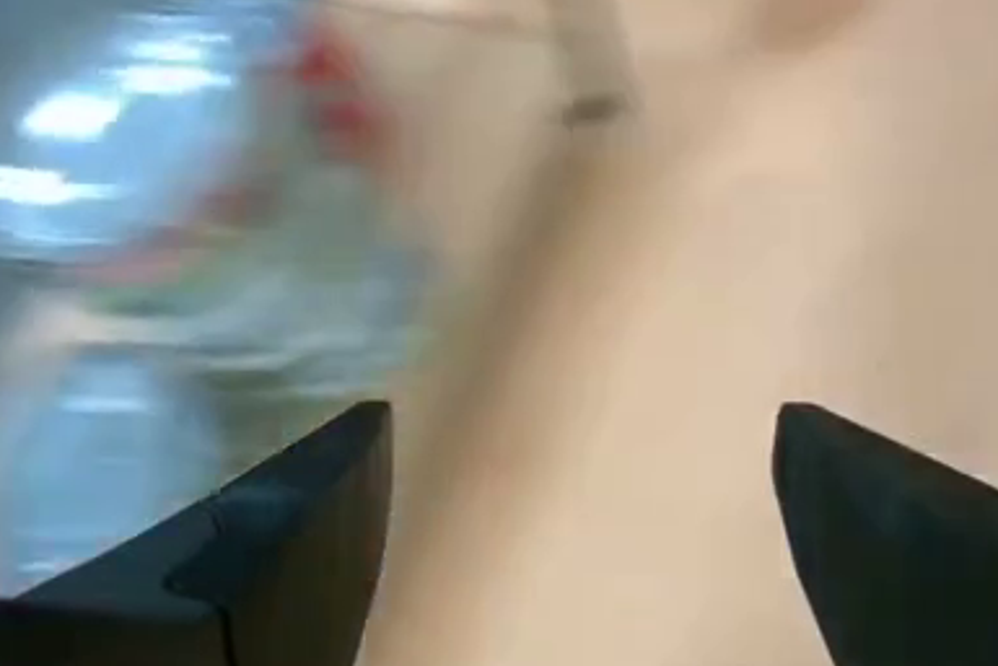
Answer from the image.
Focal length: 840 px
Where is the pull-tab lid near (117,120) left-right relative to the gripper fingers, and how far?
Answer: 10.9 centimeters left
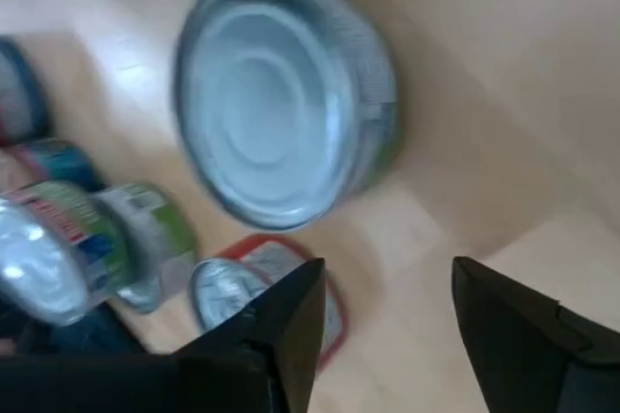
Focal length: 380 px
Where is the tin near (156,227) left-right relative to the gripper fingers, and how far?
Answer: 12.5 centimeters left
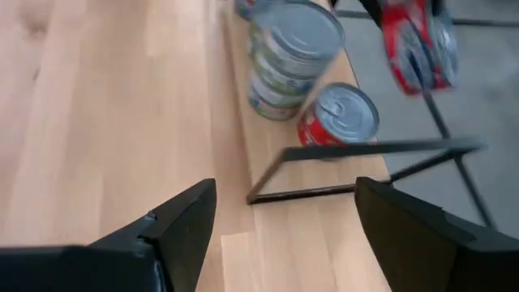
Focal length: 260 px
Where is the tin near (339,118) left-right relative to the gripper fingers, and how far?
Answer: 9.0 centimeters right
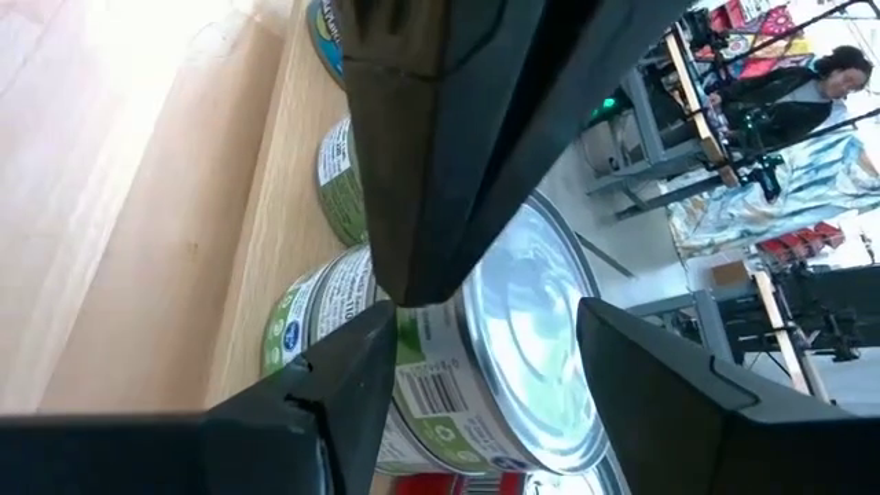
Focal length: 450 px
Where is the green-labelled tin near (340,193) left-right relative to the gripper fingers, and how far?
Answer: 5.2 centimeters left
